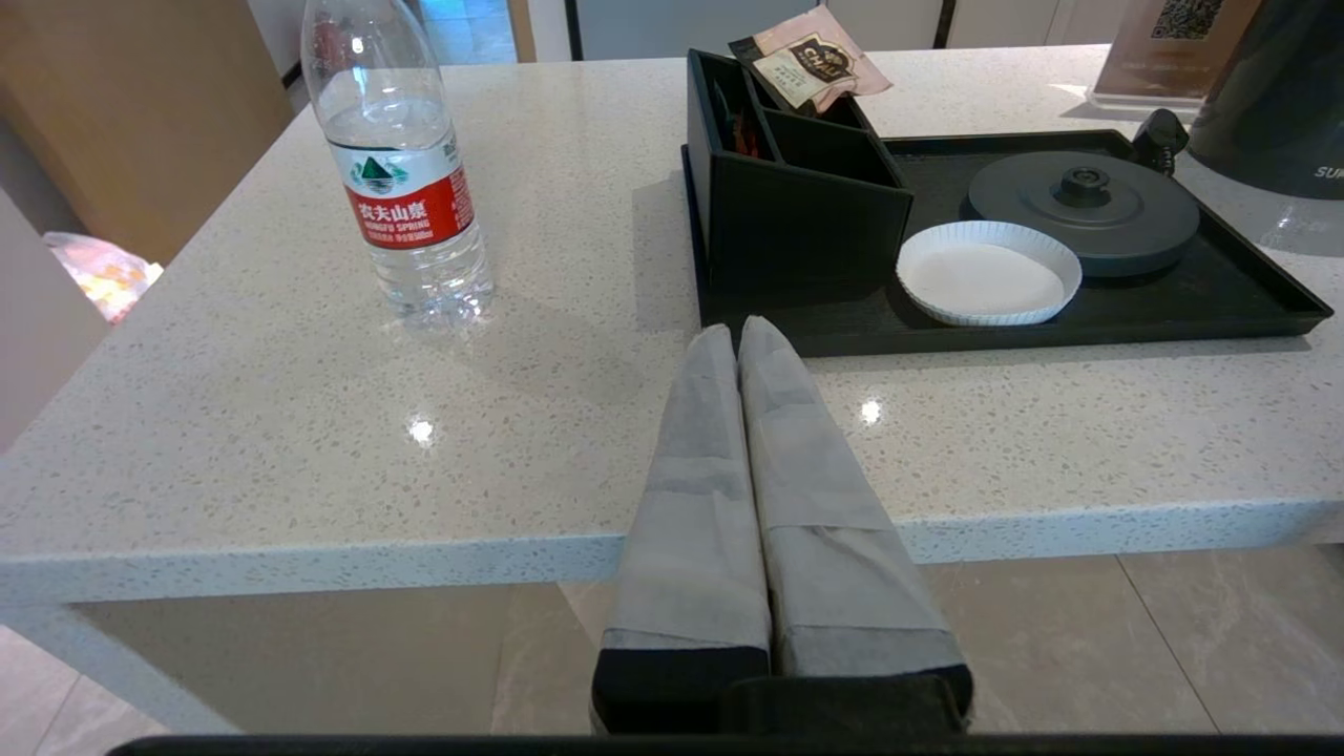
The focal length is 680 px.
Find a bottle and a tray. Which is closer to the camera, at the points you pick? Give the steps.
Bottle: pixel (371, 66), depth: about 27.8 cm
Tray: pixel (1220, 297), depth: about 41.6 cm
Comparison: 27.8 < 41.6
Closer: bottle
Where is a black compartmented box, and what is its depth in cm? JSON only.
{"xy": [810, 211], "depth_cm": 37.6}
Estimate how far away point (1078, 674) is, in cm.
113.3
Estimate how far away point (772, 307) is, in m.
0.402
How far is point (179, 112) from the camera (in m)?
1.818
